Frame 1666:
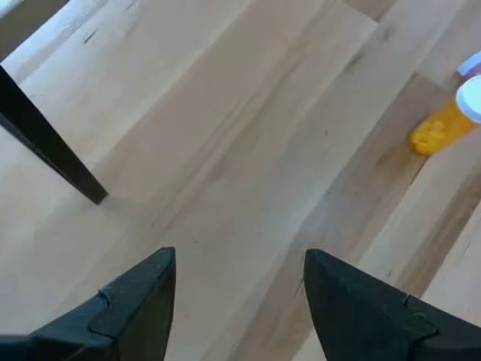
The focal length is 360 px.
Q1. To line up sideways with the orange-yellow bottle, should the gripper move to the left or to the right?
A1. right

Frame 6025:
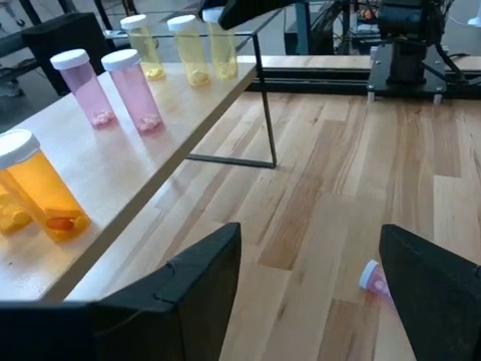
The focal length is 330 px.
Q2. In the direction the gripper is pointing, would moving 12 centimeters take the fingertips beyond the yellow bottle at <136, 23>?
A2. nope

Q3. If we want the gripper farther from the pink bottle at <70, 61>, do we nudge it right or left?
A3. right

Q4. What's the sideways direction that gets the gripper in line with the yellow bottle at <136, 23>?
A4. left

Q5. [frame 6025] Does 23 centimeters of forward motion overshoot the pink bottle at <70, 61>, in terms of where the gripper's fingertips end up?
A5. yep

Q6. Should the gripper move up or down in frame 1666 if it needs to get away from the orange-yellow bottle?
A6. down

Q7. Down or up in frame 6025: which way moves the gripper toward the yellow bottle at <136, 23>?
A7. up

